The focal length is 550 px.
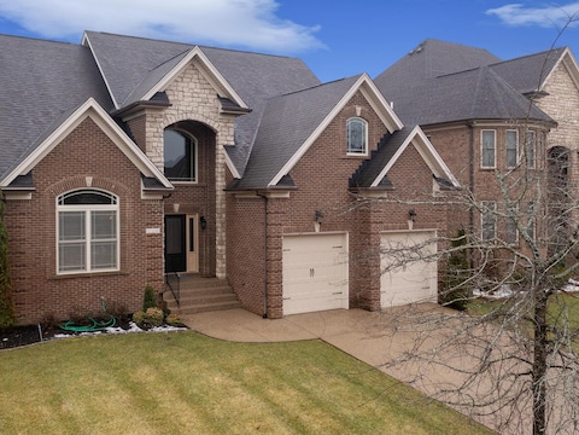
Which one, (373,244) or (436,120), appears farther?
(436,120)

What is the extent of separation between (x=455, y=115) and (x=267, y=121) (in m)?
8.72

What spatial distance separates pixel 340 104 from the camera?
17.5 metres

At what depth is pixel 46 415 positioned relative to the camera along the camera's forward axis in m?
9.46

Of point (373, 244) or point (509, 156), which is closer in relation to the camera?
point (373, 244)

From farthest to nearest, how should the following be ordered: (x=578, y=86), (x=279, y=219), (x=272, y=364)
(x=578, y=86), (x=279, y=219), (x=272, y=364)

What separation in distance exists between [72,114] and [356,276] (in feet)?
33.0

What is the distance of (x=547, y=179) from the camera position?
8.82m

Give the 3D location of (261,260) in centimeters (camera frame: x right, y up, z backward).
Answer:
(-88, -133, -1707)

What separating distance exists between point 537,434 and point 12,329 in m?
12.5

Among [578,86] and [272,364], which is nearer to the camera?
[272,364]

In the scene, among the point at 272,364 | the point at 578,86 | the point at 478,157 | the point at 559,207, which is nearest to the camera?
the point at 559,207

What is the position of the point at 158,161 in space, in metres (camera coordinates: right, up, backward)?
(-4.20, 1.80, -17.56)

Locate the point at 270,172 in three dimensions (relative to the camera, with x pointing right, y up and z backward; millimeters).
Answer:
(-581, 1396, -17006)

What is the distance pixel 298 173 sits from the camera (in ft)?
56.6

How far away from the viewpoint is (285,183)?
1666 centimetres

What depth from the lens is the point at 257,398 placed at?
10.6 meters

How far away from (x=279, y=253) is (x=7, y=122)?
9.13 meters

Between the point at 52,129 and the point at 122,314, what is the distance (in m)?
5.75

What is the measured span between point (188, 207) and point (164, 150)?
2217 millimetres

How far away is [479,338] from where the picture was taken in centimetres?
675

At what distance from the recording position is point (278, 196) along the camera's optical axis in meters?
16.7

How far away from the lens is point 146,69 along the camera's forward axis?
20.8 m
